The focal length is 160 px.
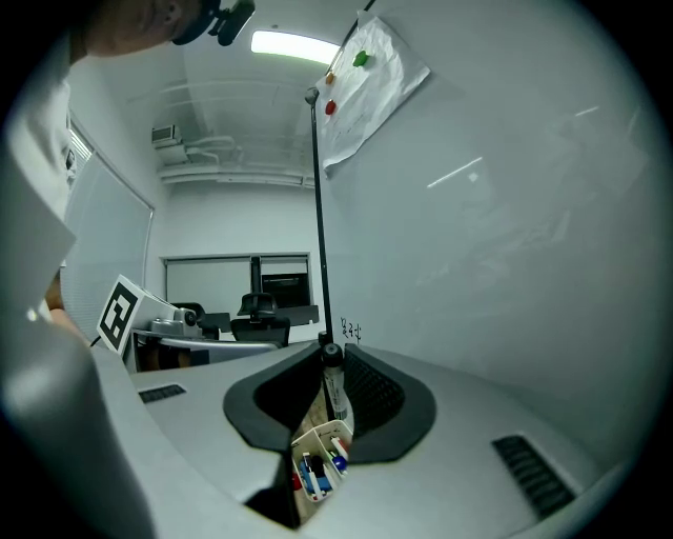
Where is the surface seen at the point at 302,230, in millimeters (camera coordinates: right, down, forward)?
(-513, -575, 2342)

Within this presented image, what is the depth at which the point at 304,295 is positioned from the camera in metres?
2.348

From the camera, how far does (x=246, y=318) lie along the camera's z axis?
1172 millimetres

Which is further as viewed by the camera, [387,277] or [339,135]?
[339,135]

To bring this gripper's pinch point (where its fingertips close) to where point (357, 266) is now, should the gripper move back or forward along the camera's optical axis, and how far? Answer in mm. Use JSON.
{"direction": "forward", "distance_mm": 70}

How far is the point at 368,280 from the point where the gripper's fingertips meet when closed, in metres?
0.077

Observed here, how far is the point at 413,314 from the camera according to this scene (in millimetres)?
109

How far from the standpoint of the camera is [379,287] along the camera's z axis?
0.474 feet

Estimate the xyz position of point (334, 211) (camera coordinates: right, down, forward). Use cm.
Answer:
(-0.2, -8.1, 21.8)

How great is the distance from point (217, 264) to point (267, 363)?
240.7 centimetres

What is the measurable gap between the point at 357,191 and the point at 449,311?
14.8 centimetres

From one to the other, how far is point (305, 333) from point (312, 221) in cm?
162.3

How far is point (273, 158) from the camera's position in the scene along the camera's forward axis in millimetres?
2208

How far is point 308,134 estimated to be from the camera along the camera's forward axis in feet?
6.374

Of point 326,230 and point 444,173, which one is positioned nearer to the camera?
point 444,173

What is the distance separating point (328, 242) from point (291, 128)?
2.586 m

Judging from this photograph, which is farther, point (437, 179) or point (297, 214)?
point (297, 214)

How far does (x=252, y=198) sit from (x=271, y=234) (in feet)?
2.061

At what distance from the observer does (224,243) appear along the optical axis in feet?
6.265

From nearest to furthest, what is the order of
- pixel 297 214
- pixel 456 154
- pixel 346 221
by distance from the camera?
pixel 456 154 < pixel 346 221 < pixel 297 214

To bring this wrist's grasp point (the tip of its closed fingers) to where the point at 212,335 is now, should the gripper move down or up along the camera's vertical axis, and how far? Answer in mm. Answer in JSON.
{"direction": "down", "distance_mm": 465}

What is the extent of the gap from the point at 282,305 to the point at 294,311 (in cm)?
31.4

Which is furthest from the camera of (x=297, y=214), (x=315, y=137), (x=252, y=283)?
(x=297, y=214)

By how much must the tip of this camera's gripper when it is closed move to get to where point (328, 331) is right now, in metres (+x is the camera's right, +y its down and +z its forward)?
(-0.006, 0.052, 0.146)

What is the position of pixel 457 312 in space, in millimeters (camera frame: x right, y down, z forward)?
(72, 26, 79)

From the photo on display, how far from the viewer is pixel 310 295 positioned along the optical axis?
7.645 feet

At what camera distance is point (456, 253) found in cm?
8.0
